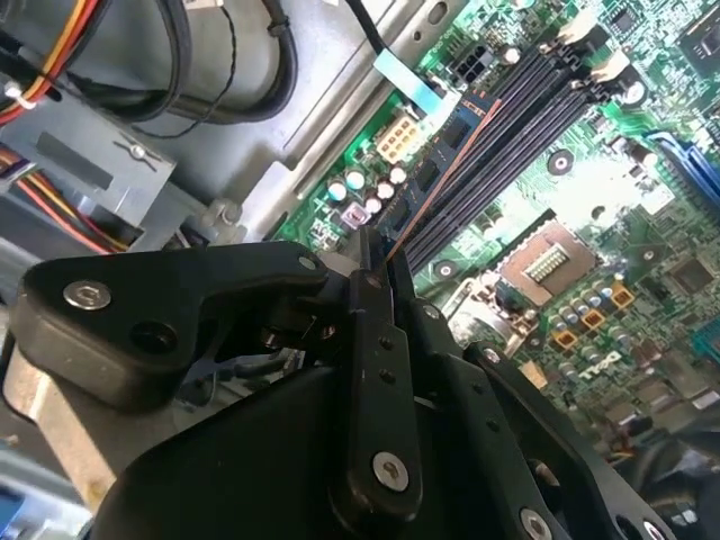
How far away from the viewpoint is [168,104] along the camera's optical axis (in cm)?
17.7

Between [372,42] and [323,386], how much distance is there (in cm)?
14.3

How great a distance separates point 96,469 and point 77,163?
0.137 m

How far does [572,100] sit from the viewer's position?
185 millimetres

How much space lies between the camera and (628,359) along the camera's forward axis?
0.265 m

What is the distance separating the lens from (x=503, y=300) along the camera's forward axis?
0.240 metres

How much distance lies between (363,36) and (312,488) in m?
0.185

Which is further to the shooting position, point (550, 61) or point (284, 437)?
point (550, 61)

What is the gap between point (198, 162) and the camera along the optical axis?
217 mm

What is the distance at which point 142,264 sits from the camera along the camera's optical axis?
0.266 feet

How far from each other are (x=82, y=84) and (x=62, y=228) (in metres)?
0.070

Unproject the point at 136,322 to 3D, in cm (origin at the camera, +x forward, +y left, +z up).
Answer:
(6.9, 3.5, -0.8)

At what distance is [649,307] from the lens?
24.6 cm

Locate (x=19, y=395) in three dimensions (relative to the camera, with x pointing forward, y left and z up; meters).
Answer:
(0.070, 0.054, -0.020)

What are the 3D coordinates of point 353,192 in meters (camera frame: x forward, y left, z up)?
(0.206, 0.002, 0.035)

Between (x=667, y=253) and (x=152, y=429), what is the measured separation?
25.3cm

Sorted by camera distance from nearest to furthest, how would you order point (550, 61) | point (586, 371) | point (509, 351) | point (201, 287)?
point (201, 287) < point (550, 61) < point (509, 351) < point (586, 371)

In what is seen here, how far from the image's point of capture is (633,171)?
0.675 ft

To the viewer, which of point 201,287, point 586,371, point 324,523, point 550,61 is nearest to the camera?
point 324,523

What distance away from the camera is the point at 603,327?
0.829 feet

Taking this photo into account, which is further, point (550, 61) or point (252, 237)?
point (252, 237)

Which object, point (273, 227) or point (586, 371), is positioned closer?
point (273, 227)

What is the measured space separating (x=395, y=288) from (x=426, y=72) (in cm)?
10.3
